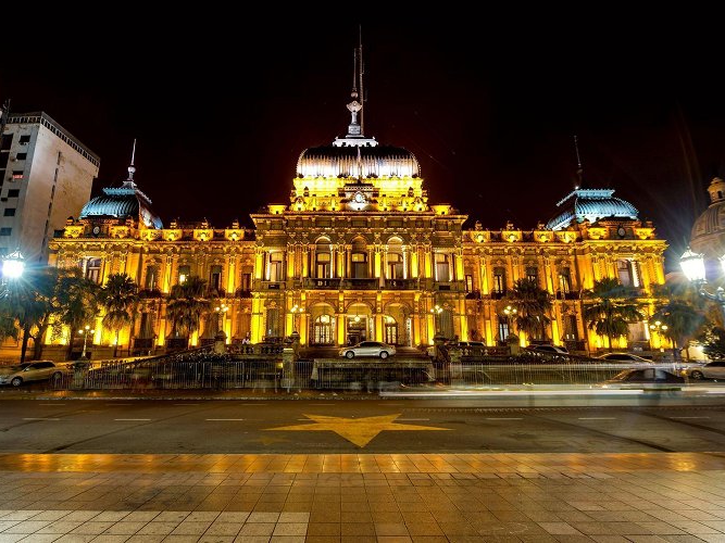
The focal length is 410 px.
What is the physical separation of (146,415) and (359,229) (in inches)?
1361

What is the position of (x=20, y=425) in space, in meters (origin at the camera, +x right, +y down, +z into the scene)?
(-11.97, 5.38, 14.32)

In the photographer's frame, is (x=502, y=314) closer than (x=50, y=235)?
Yes

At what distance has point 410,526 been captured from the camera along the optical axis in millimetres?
5698

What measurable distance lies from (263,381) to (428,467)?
820 inches

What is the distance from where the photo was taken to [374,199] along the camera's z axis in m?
51.0

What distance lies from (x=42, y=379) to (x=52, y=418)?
19.6 m

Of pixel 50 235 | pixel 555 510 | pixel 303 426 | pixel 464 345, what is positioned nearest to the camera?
pixel 555 510

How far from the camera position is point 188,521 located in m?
5.77

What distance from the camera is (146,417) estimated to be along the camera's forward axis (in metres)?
16.0

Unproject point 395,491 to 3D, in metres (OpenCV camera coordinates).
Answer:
(0.55, 3.76, 7.06)

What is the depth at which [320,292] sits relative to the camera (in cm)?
4589

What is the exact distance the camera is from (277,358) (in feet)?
104

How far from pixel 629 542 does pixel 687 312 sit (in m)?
46.2

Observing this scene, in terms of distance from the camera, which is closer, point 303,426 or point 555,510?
point 555,510

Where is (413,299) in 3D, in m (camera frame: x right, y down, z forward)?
(5.67, 3.08, 46.06)

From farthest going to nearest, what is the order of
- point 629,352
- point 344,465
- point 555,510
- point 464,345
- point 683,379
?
1. point 629,352
2. point 464,345
3. point 683,379
4. point 344,465
5. point 555,510

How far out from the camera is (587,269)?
5372 centimetres

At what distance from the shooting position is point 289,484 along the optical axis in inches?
290

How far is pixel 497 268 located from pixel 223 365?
3919cm

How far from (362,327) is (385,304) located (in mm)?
3666

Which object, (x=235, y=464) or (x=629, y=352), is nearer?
(x=235, y=464)

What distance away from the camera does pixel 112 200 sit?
57136 mm
